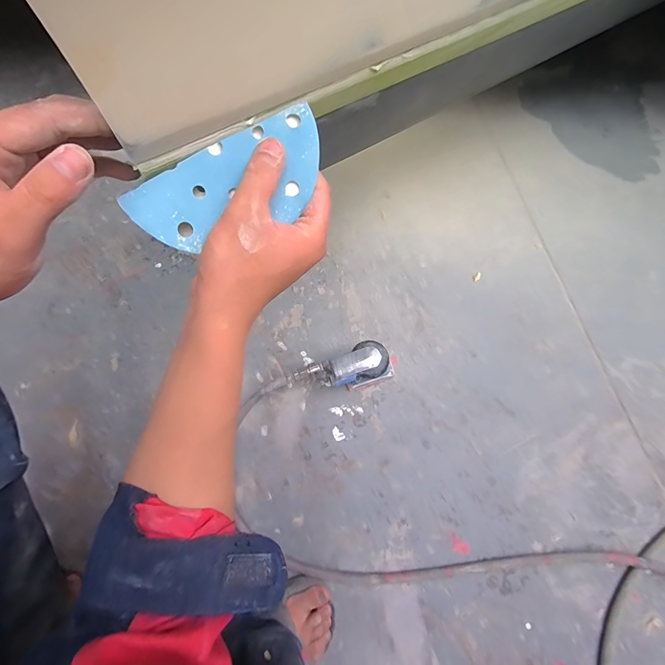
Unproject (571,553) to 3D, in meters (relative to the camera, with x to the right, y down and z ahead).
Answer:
(0.408, 0.378, 0.616)

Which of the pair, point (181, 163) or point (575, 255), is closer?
point (181, 163)

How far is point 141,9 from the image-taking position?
18.4 cm

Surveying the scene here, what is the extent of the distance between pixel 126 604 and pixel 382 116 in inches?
17.76

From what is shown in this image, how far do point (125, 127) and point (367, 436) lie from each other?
0.590 meters

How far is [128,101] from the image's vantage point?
0.207 m

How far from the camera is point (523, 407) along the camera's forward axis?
2.267 ft

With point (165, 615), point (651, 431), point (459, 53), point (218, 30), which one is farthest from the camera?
point (651, 431)

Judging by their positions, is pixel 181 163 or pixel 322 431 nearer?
pixel 181 163

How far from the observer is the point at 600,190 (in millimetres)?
830

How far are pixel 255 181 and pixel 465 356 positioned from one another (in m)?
0.590

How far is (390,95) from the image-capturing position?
325mm

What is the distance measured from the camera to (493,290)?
0.744m

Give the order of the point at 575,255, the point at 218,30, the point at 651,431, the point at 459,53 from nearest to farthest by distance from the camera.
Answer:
the point at 218,30, the point at 459,53, the point at 651,431, the point at 575,255

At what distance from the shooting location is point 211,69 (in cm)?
21.9

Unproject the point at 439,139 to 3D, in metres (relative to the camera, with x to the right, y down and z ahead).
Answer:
(0.236, -0.426, 0.799)

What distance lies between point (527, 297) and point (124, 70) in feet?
2.461

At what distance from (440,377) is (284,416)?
31.2 centimetres

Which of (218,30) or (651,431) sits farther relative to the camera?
(651,431)

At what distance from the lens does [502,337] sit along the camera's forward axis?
0.722 meters

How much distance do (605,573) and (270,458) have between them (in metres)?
0.601

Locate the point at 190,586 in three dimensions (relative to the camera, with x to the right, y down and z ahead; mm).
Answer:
(-96, 173, 244)

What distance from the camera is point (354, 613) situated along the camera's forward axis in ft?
1.961
